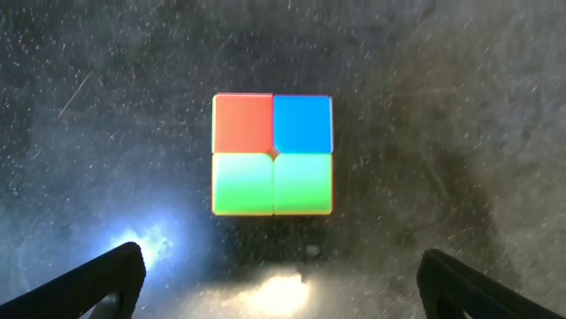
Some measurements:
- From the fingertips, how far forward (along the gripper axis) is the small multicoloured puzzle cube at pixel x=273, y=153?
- approximately 3.4 centimetres
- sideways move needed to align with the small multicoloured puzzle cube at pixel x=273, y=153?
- left: 0.4 centimetres
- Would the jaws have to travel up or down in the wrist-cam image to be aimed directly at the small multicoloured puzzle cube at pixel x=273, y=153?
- up
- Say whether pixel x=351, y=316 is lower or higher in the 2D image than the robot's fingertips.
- lower
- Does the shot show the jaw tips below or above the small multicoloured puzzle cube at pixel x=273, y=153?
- below
